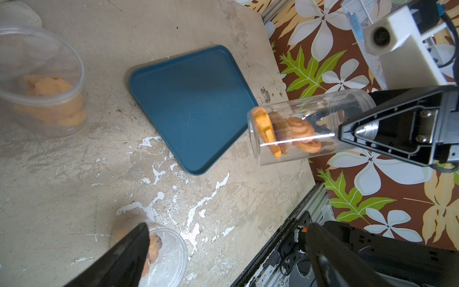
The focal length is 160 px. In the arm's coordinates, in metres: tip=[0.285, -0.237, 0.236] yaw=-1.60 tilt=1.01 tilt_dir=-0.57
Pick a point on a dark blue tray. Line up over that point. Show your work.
Dark blue tray: at (193, 99)
Going straight down, the gripper lands at: (140, 214)
Error right in the picture ≈ 0.071 m
Error up in the picture ≈ 0.222 m
Picture right, in the arm's axes = (cos(yaw), sin(yaw)) = (cos(-1.60), sin(-1.60)) = (-0.029, -1.000)
Picture up, in the arm's axes = (-sin(yaw), cos(yaw)) = (1.000, -0.029)
Move = error right · picture right + error up · picture up = 0.071 · (-0.029, -1.000) + 0.222 · (1.000, -0.029) = (0.220, -0.077) m
New position = tip + move = (0.285, -0.237) + (0.220, -0.077) = (0.505, -0.314) m
Distance to move = √(0.220² + (-0.077)²) = 0.233 m
Lined up before the move (within 0.02 m)? 0.233 ≥ 0.02, so no
